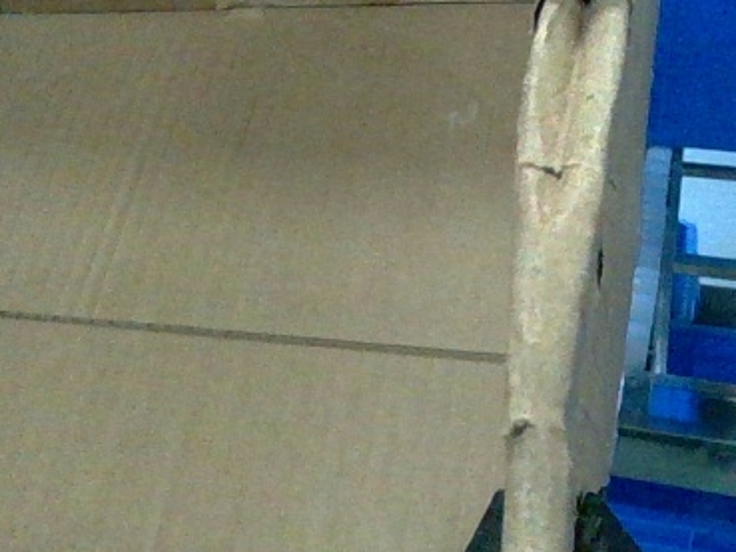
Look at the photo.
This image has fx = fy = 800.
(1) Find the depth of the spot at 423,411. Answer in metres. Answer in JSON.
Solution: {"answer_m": 0.257}
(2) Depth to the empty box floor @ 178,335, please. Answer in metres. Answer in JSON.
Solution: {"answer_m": 0.296}
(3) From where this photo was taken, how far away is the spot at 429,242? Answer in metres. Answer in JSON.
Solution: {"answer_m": 0.283}
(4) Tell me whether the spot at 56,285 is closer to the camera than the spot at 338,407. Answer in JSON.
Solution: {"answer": false}
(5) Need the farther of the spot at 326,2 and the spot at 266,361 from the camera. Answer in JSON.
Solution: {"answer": "spot at 326,2"}
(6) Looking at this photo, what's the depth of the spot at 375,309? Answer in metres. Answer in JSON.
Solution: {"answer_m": 0.278}
